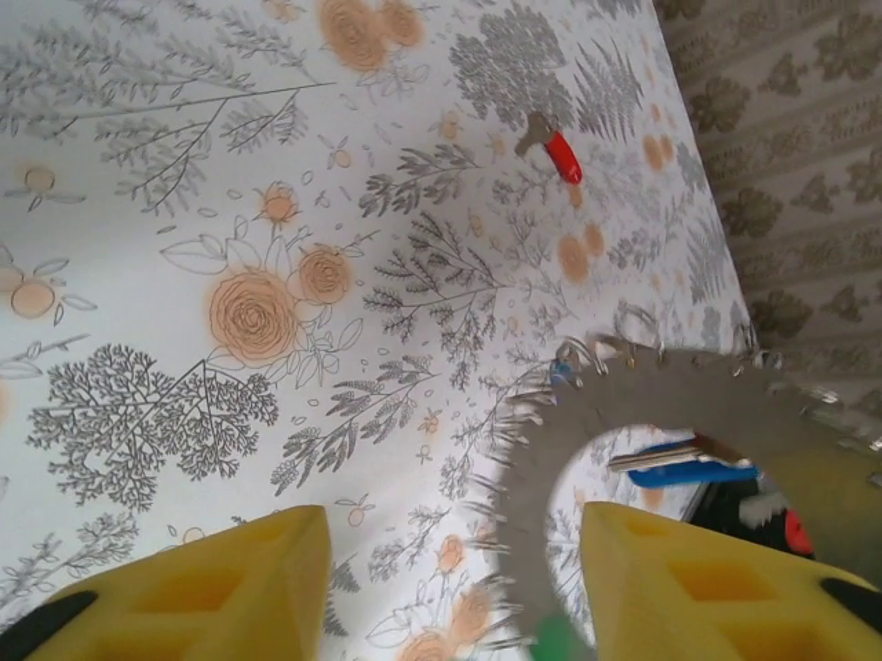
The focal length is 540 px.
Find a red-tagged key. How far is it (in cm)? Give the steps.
Position in the image: (558, 149)
Endpoints: (552, 138), (578, 183)
Apparent size = √((578 - 552)² + (183 - 138)²) = 52 px
Actual size ≈ 4.1 cm
Depth = focal length · actual size / apparent size = 540 · 4.1 / 52 = 42.6 cm
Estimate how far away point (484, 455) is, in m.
0.32
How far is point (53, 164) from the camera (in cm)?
19.0
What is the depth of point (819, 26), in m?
0.57
